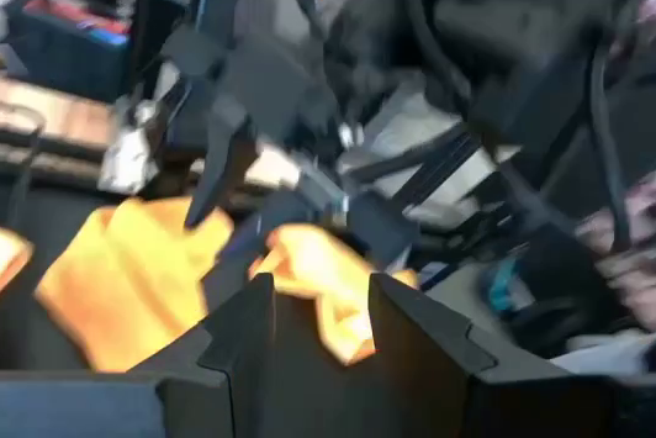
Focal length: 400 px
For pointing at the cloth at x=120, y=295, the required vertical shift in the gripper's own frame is down.
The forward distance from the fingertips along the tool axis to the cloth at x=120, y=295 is 28.2cm.
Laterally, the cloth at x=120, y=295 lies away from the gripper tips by 19.3cm left.
